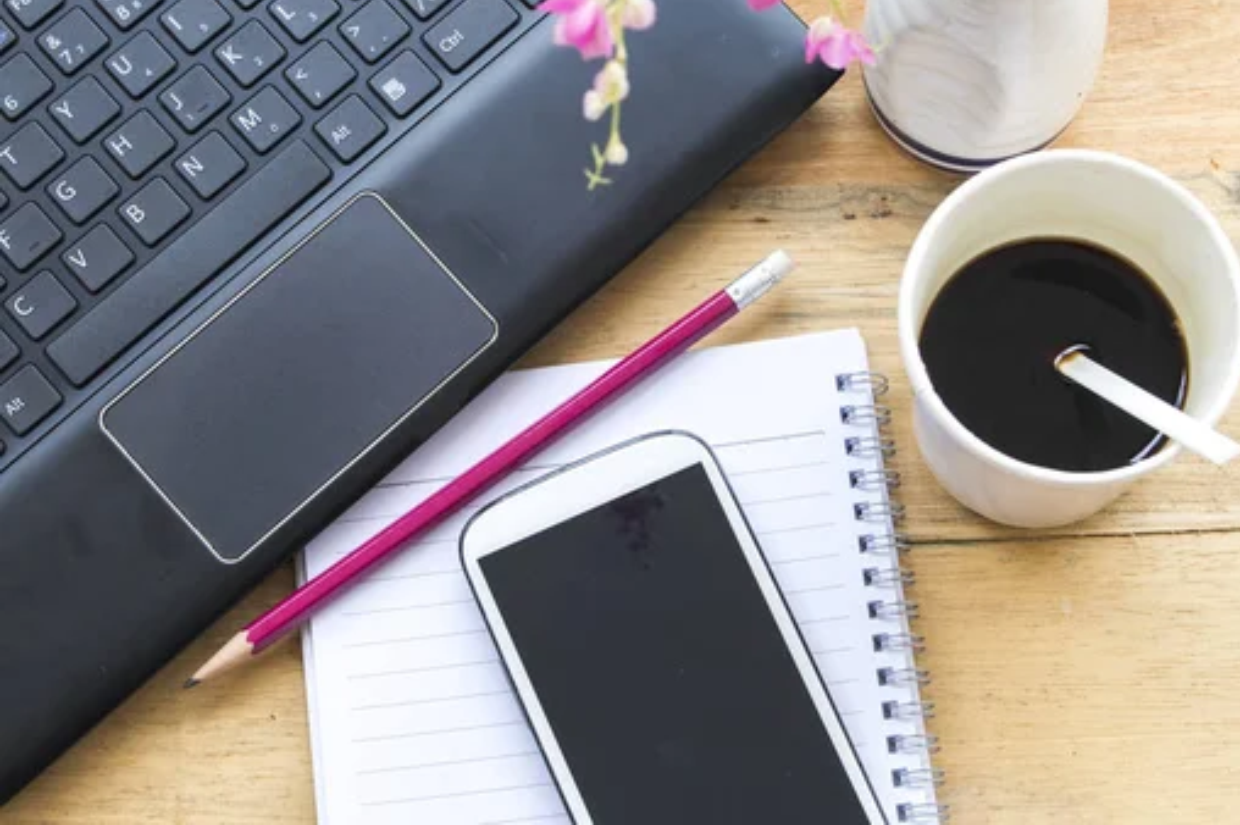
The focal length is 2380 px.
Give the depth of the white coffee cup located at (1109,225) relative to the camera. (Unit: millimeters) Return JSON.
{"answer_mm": 589}

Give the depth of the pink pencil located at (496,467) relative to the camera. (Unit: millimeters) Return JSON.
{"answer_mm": 619}

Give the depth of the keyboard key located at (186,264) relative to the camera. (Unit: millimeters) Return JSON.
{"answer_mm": 599}

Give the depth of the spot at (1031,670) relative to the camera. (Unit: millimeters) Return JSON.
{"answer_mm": 613}

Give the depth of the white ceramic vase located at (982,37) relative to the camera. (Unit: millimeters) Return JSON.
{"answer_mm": 575}

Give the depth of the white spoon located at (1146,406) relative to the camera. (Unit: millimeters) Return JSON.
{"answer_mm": 556}

